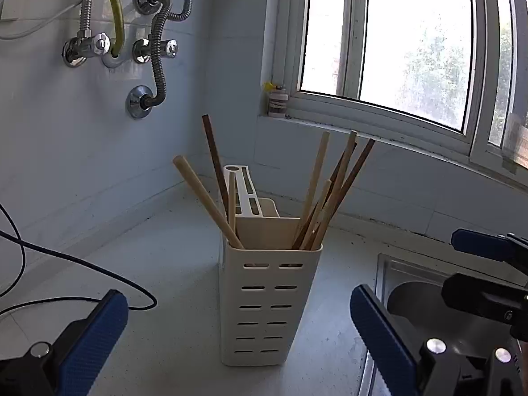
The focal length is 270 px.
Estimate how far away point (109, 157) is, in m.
0.443
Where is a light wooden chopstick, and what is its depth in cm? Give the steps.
Location: (325, 134)
Endpoints: (301, 229), (327, 130)
Apparent span = √((327 - 301)² + (229 - 130)²) = 102 px
Physical span ≈ 9.7 cm
Depth = focal length × physical span / apparent span = 270 × 9.7 / 102 = 25.7 cm
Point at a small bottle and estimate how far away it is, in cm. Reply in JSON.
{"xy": [278, 96], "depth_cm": 58.1}
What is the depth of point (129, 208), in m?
0.527
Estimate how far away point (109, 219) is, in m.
0.483
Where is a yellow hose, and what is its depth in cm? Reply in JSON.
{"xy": [116, 19], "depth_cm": 30.3}
